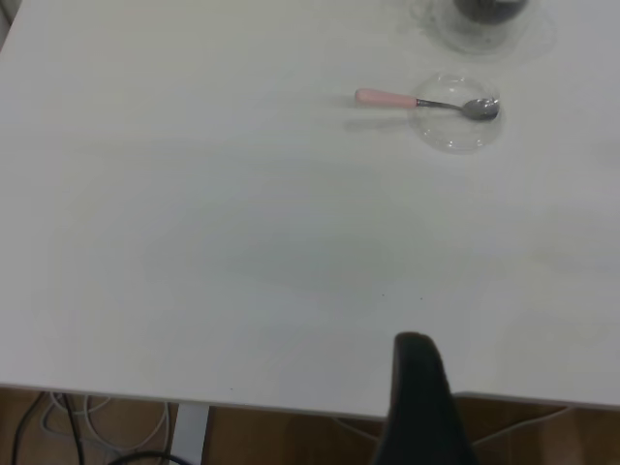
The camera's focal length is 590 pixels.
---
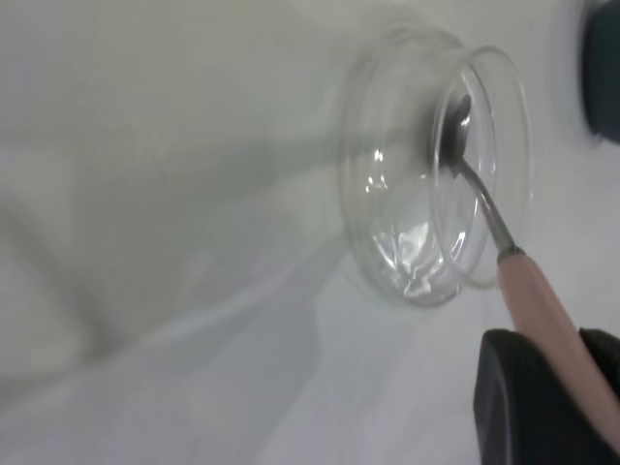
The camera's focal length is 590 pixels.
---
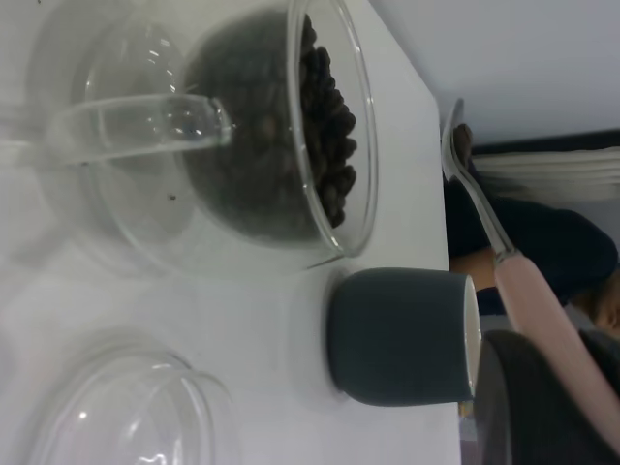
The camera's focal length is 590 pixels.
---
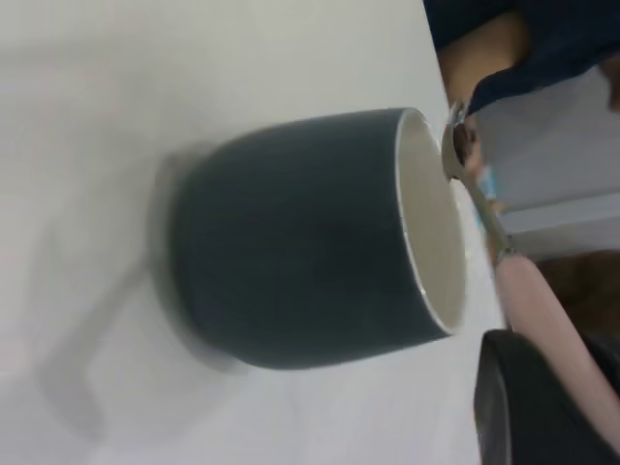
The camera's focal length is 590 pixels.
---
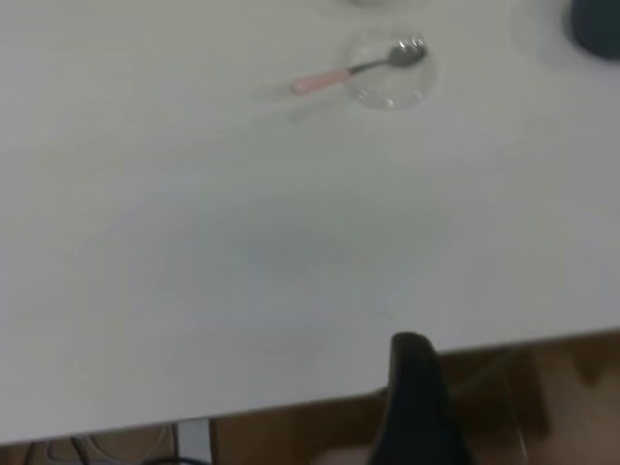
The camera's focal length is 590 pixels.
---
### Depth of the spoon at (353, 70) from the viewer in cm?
55.6

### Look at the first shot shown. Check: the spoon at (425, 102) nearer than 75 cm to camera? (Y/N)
Y

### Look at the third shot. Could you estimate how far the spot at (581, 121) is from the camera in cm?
111.6

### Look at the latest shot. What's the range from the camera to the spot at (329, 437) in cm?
122.8

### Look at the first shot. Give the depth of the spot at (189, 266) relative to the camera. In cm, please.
49.5

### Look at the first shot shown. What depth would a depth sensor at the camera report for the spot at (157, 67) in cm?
58.0

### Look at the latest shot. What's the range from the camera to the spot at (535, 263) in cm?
49.1

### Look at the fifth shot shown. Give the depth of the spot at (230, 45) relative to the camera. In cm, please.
57.2

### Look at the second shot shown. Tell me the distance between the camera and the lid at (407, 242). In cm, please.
20.1

